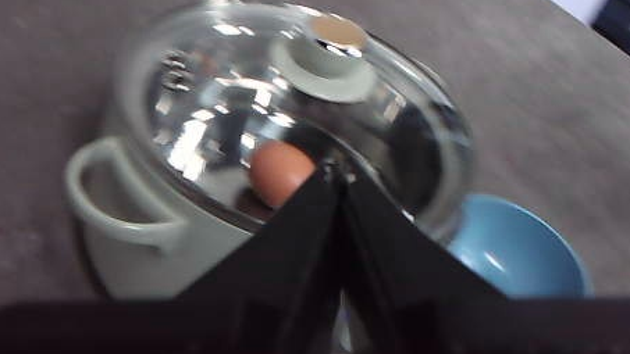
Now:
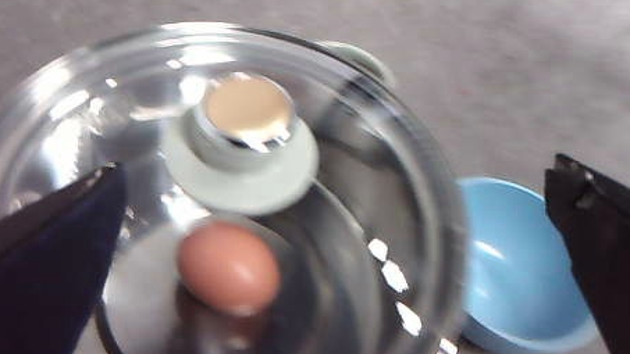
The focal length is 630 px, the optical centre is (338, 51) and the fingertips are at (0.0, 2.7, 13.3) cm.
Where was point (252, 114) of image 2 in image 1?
[337, 37]
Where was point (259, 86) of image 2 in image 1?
[348, 26]
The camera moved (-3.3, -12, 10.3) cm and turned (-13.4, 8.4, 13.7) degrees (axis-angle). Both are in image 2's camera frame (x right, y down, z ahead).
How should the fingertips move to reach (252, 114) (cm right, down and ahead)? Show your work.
Same point in image 1: (337, 37)
Lens distortion: small
Corrected for the turn = (337, 37) rotated by (13.4, -8.4, -13.7) degrees = (221, -102)
Parallax in y = -102 − 114 = -216 px
Pixels from centre = -102 − 51 = -153 px
Depth = (focal length × move down − pixels from centre × move ahead) ÷ parallax = (630 × (-12) − (-153) × 10.3) ÷ (-216) = (-7560 − (-1575.9)) ÷ (-216) = -5984.1 ÷ (-216) = 27.7 cm
Right of the camera = (x − centre x) × depth ÷ focal length = (252 − 338) × 27.7 ÷ 630 = -3.8 cm
Down from the camera = (y − centre y) × depth ÷ focal length = (114 − 51) × 27.7 ÷ 630 = 2.8 cm
From the fingertips = (right, down, depth) − fingertips = (-3.8, 2.8, 27.7) − (0.0, 2.7, 13.3) = (-3.8, 0.1, 14.4) cm
Is that point where the fingertips would close? no
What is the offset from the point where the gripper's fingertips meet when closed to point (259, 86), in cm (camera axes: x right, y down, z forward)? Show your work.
Same point in image 1: (348, 26)
Lens distortion: small
Corrected for the turn = (348, 26) rotated by (13.4, -8.4, -13.7) degrees = (229, -116)
Parallax in y = -116 − 86 = -202 px
Pixels from centre = -116 − 51 = -167 px
Depth = (focal length × move down − pixels from centre × move ahead) ÷ parallax = (630 × (-12) − (-167) × 10.3) ÷ (-202) = (-7560 − (-1720.1)) ÷ (-202) = -5839.9 ÷ (-202) = 28.9 cm
Right of the camera = (x − centre x) × depth ÷ focal length = (259 − 338) × 28.9 ÷ 630 = -3.6 cm
Down from the camera = (y − centre y) × depth ÷ focal length = (86 − 51) × 28.9 ÷ 630 = 1.6 cm
From the fingertips = (right, down, depth) − fingertips = (-3.6, 1.6, 28.9) − (0.0, 2.7, 13.3) = (-3.6, -1.1, 15.6) cm
Is that point where the fingertips would close? no
